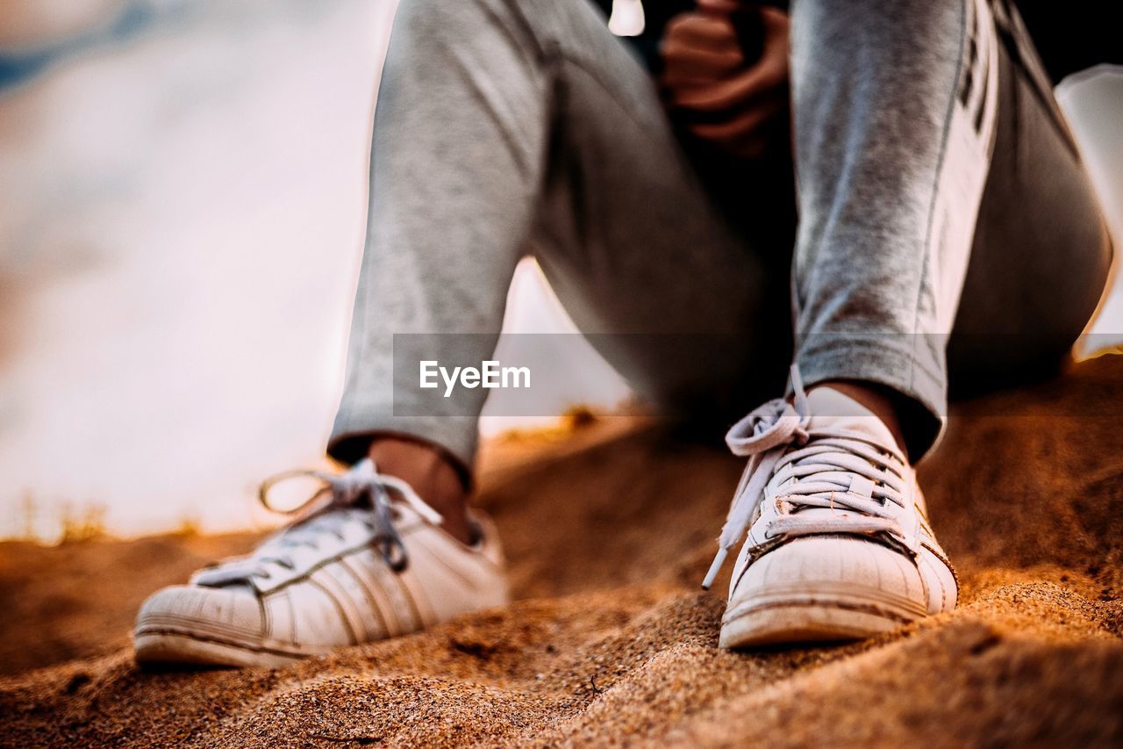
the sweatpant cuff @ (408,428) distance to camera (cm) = 63.8
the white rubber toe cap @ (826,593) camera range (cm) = 39.7
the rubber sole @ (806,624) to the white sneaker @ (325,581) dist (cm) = 32.1
